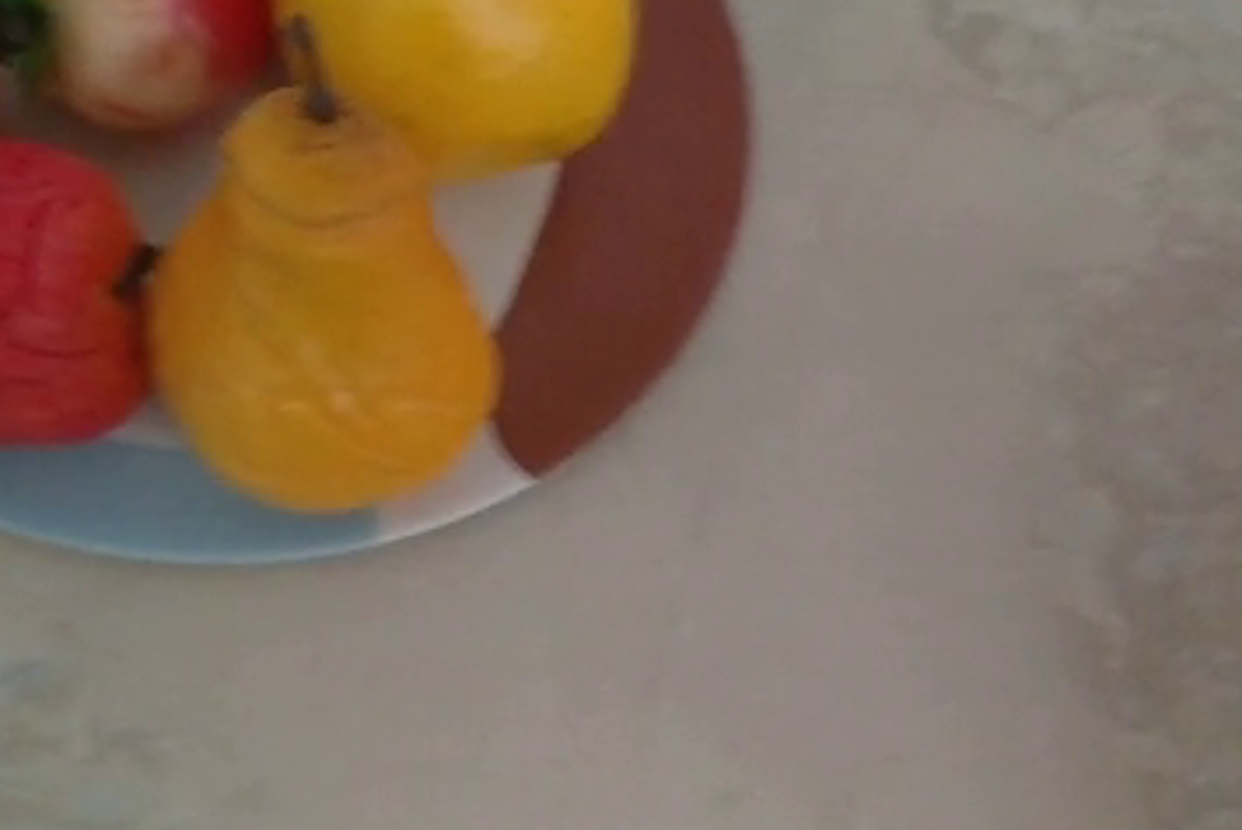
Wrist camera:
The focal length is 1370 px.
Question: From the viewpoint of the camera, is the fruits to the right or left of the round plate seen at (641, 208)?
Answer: left

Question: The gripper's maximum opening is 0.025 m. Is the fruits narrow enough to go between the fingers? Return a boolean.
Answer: false

